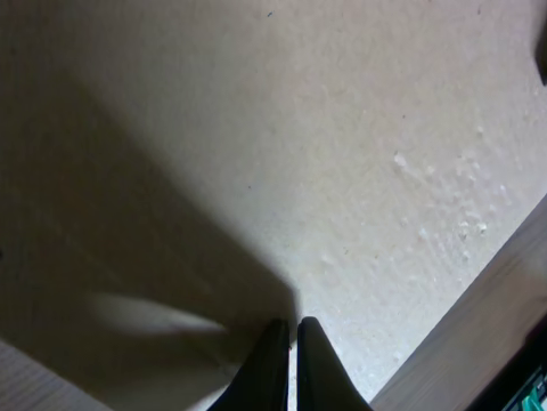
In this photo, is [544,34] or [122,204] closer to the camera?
[122,204]

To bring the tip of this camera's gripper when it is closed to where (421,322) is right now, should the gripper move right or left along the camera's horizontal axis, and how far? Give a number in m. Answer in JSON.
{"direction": "right", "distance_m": 0.044}

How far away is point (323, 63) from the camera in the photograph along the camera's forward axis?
0.08 m

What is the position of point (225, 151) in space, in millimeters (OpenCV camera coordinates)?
(-10, -11, 78)

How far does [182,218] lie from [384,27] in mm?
66

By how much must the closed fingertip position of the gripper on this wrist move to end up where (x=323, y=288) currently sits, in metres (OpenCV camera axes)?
(0.009, -0.012, 0.003)

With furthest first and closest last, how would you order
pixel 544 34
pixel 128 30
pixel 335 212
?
pixel 544 34
pixel 335 212
pixel 128 30

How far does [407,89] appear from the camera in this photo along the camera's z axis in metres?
0.10

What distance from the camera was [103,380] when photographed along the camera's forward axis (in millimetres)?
78

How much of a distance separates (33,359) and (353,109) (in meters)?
0.09

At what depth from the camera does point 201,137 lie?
2.97 inches

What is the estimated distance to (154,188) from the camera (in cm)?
7.4

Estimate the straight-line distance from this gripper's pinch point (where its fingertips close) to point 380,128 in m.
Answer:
0.06

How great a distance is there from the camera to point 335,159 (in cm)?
9.1

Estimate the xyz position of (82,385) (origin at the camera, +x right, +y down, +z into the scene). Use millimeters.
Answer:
(-39, 37, 77)

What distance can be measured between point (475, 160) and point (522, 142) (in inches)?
0.96

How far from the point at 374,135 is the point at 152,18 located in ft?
0.19

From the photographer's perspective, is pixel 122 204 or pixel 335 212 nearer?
pixel 122 204

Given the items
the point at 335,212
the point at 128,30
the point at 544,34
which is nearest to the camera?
the point at 128,30

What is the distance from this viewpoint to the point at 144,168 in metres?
0.07

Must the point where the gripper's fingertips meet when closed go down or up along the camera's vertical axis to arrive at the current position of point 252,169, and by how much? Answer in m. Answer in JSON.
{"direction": "up", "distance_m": 0.042}

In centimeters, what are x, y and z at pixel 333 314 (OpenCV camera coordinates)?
(1.7, 3.0, 10.2)

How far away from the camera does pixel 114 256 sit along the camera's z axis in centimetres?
7.3

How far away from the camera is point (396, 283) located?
110mm

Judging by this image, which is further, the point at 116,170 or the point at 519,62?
the point at 519,62

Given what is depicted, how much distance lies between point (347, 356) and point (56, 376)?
0.238 feet

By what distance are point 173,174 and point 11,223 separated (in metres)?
0.03
